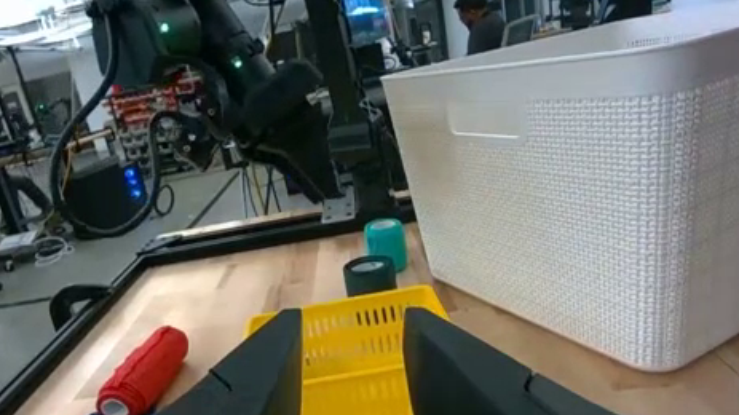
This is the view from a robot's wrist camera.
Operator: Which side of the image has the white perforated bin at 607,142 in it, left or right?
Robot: right
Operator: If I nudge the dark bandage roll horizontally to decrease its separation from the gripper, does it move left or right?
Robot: left
